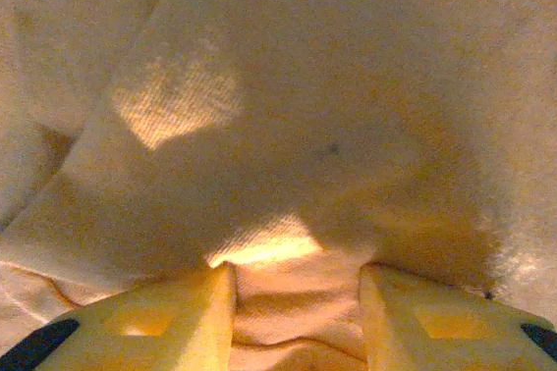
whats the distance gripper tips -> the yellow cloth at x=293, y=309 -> 9 millimeters
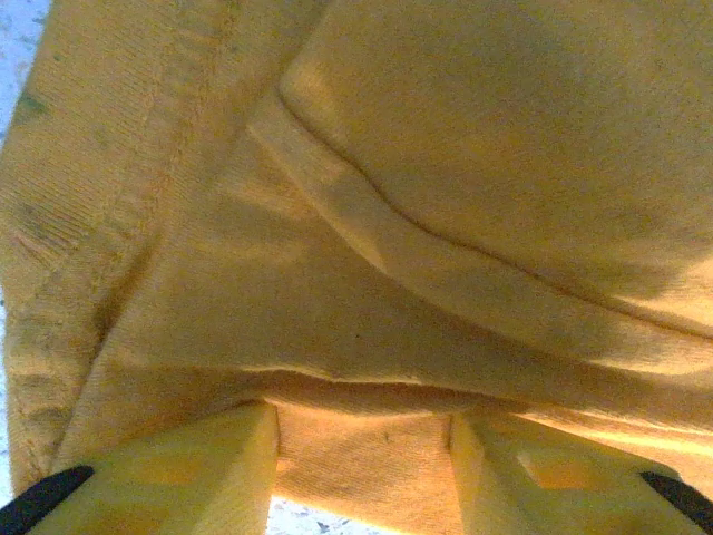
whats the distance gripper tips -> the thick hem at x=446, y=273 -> 40 millimeters
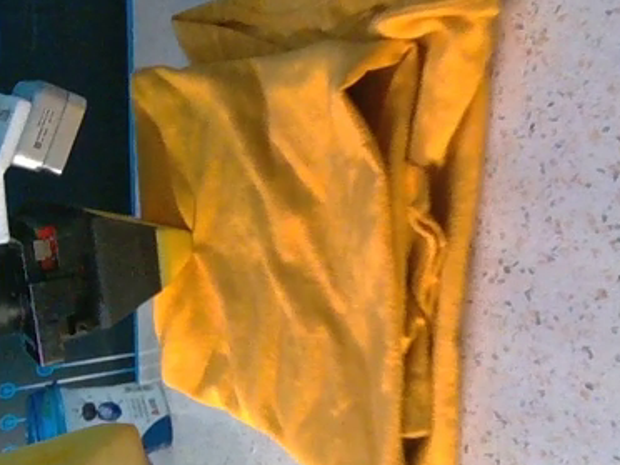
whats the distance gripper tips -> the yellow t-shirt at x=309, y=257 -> 214 millimeters
